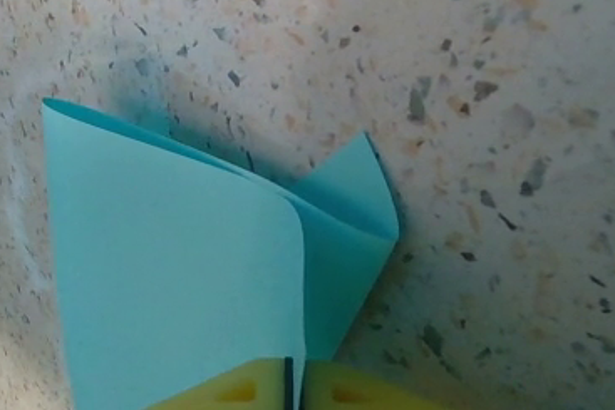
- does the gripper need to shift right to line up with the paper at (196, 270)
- No.
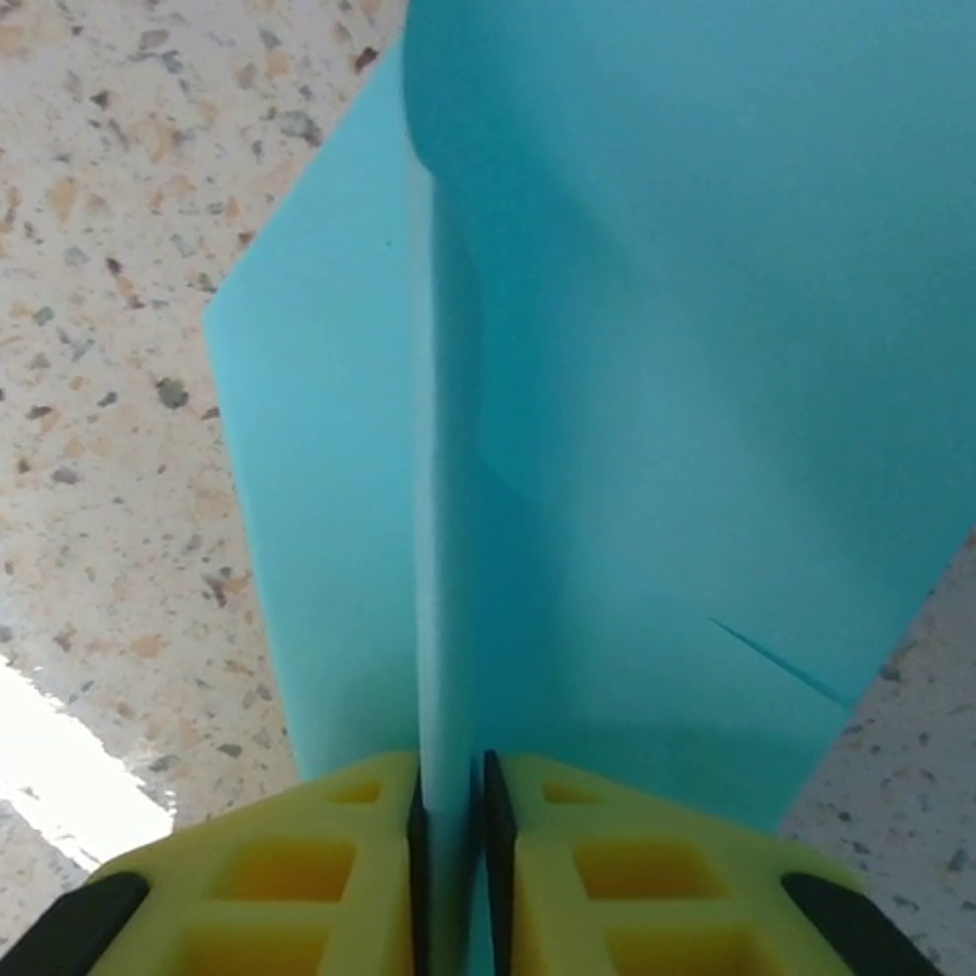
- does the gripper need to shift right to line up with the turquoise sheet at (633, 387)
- Yes.
